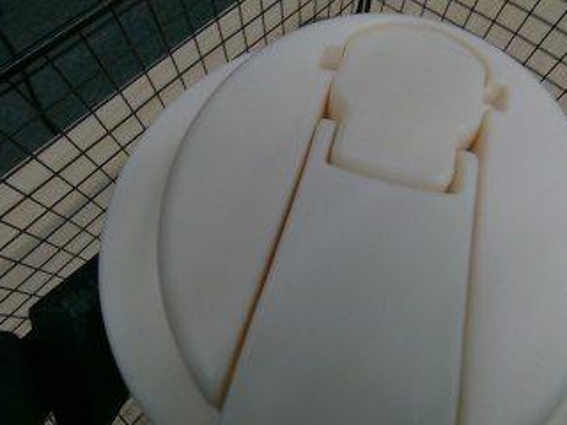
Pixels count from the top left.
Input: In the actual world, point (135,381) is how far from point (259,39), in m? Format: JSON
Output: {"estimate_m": 0.321}
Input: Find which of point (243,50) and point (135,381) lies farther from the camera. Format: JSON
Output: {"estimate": "point (243,50)"}
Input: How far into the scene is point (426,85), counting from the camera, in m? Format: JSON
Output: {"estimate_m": 0.068}
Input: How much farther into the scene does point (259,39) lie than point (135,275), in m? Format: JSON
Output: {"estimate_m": 0.264}
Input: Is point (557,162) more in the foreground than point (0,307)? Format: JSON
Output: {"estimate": true}
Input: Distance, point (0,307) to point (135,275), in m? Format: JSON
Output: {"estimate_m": 0.252}
